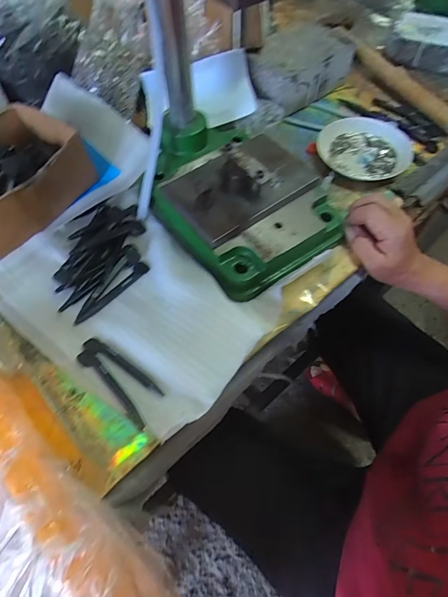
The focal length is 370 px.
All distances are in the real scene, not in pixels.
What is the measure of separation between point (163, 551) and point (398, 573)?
0.622 metres

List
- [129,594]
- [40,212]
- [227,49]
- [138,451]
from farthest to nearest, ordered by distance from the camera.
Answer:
[227,49] → [40,212] → [138,451] → [129,594]

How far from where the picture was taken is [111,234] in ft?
1.347

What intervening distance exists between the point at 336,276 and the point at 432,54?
0.405 m

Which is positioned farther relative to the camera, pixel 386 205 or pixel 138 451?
pixel 386 205

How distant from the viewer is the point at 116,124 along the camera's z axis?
0.480 metres

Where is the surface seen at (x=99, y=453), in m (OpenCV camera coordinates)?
(-0.107, 0.133, 0.317)

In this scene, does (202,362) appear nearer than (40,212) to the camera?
Yes

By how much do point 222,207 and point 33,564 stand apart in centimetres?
33.0

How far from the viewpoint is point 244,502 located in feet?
1.361

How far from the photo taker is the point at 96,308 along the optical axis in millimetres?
384

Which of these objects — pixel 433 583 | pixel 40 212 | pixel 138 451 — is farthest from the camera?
pixel 40 212

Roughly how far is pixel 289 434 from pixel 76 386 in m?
0.590

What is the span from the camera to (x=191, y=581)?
0.693 meters

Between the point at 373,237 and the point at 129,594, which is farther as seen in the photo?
the point at 373,237

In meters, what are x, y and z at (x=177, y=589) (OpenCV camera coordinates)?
(-0.086, 0.543, 0.688)

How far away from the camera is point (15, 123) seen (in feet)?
1.480

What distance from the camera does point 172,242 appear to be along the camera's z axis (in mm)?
420

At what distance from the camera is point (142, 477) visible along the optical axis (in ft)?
1.048

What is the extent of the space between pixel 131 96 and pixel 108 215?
182 millimetres

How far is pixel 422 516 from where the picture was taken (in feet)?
0.873

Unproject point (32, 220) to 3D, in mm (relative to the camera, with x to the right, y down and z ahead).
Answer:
(-212, -86, 407)

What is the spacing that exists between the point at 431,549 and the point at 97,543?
22.8cm
